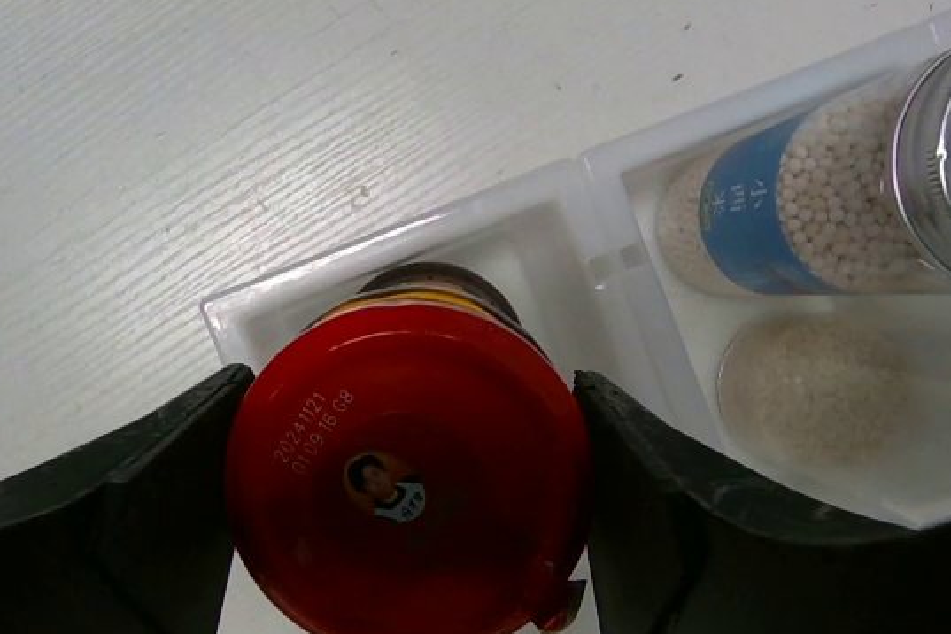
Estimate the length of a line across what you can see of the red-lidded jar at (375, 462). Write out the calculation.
Actual span ~ 5.9 cm
Edge pixels: (227, 462), (588, 462)
Apparent span = 588 - 227 = 361 px
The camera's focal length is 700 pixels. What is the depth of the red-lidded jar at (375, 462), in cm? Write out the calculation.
Distance = focal length * actual span / apparent span = 700 * 5.9 / 361 = 11.4 cm
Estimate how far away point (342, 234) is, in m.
0.28
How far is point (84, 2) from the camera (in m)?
0.27
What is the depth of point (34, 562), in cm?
6.4
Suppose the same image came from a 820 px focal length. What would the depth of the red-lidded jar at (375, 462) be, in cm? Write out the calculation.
Distance = focal length * actual span / apparent span = 820 * 5.9 / 361 = 13.4 cm
